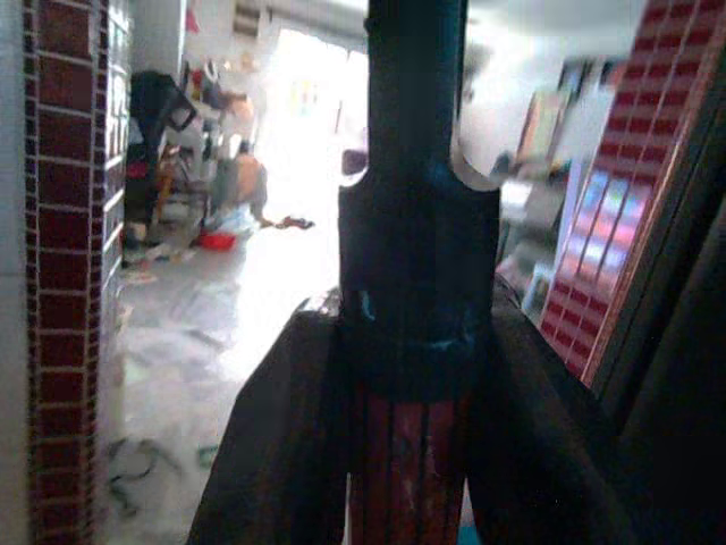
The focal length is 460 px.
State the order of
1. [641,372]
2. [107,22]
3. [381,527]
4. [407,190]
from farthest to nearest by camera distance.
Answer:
[641,372] > [107,22] > [381,527] > [407,190]

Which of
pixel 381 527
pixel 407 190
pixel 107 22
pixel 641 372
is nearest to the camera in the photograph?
pixel 407 190

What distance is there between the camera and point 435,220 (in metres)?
0.061

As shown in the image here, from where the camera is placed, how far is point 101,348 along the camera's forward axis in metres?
0.605

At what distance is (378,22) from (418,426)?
57 millimetres

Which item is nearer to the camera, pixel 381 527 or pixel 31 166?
pixel 381 527

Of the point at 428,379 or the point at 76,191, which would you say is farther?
the point at 76,191

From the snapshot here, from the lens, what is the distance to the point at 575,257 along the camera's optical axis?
1003mm

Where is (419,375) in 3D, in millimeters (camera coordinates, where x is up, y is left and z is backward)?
(-15, -8, -67)

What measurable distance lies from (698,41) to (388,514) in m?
0.987

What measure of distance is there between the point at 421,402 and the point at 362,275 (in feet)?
0.069

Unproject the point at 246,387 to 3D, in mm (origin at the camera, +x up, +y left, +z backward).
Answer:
(-17, 18, -69)

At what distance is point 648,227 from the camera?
0.866 m

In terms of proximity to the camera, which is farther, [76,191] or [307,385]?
[76,191]

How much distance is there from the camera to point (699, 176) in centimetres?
80.6

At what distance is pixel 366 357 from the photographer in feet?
0.226

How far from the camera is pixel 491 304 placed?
67mm

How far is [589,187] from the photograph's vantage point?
3.194 ft

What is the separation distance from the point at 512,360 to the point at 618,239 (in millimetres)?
981

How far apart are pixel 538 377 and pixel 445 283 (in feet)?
0.058

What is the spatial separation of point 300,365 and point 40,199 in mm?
587

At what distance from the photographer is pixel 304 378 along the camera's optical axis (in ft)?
0.218

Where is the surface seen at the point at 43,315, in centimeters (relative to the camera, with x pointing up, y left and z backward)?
(-5.0, 39.1, -56.1)
